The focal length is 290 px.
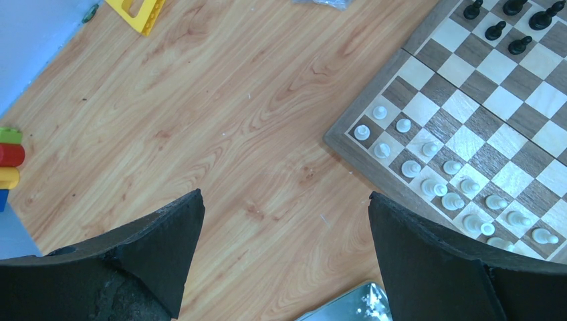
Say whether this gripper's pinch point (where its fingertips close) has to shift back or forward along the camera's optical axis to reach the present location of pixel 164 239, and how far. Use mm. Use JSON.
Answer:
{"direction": "back", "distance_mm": 50}

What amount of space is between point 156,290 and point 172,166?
1.172ft

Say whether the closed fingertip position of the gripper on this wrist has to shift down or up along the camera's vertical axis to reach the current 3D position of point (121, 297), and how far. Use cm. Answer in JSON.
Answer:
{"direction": "down", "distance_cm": 1.7}

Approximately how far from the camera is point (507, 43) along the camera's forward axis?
0.318 meters

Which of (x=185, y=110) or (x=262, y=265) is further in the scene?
(x=185, y=110)

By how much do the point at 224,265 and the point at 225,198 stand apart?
3.65 inches

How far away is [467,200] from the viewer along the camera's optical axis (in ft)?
1.046

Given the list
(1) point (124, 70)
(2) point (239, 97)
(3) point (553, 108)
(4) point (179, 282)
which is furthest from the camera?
(1) point (124, 70)

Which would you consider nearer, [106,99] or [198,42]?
[198,42]

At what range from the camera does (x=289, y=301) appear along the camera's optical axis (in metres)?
0.380

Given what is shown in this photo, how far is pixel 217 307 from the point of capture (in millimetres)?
400

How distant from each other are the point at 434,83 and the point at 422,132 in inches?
2.32

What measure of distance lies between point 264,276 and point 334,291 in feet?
0.309

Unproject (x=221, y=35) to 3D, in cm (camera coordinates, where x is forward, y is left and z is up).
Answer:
(41.8, 9.7, 18.5)

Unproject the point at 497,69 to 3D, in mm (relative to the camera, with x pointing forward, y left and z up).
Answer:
(319, -232, 104)

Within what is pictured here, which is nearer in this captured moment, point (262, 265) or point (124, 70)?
point (262, 265)

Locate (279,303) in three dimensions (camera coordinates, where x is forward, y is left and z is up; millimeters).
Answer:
(383, 12, -186)

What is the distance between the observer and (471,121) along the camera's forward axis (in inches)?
12.66

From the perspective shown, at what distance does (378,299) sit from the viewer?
0.351m

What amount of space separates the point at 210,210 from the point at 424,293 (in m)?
0.355

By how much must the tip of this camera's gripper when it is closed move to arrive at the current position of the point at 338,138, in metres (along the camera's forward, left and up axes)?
(0.203, -0.062, 0.048)

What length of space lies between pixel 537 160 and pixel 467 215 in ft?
0.303

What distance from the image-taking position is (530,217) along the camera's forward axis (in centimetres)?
30.5

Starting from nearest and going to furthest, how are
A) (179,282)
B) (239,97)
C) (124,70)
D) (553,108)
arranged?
(179,282)
(553,108)
(239,97)
(124,70)

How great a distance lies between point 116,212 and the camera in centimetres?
44.1

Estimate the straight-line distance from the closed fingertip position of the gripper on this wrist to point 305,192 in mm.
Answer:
235

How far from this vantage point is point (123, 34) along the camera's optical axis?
454mm
